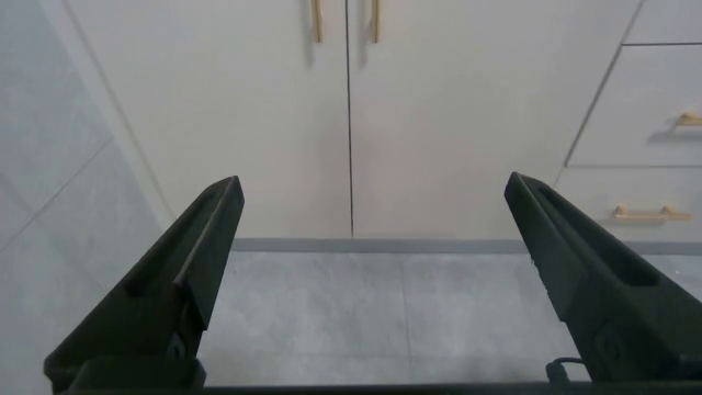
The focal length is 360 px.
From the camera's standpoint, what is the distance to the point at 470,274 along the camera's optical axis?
0.929m

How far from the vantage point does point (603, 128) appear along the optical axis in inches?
25.35

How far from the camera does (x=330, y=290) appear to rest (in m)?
0.907

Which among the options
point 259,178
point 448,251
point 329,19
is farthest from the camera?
point 448,251

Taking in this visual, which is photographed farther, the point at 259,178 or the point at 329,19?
the point at 259,178

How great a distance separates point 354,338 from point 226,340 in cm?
29.4

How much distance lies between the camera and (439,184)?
745 millimetres

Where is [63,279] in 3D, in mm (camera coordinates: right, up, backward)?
(-450, -122, -551)

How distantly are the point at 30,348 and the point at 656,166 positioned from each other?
1.123 m

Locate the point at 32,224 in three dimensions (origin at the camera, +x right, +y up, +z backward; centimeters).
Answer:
(-45.0, -3.3, -49.8)

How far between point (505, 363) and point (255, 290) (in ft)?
2.010

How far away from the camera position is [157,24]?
527mm

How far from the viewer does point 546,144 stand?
0.668 metres

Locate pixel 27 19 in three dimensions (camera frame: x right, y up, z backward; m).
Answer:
(-0.444, 0.250, -0.486)

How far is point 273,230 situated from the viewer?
85.0 cm

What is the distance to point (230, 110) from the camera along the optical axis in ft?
2.051

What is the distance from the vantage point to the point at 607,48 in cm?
54.4

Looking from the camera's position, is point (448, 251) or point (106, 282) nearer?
point (106, 282)

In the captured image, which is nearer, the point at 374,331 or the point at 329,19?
the point at 329,19

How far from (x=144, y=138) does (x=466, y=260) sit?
80.8 centimetres

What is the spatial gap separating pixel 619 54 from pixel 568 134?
0.148 metres

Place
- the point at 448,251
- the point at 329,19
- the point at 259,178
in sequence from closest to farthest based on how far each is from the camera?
the point at 329,19, the point at 259,178, the point at 448,251

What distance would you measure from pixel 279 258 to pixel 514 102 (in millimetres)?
680
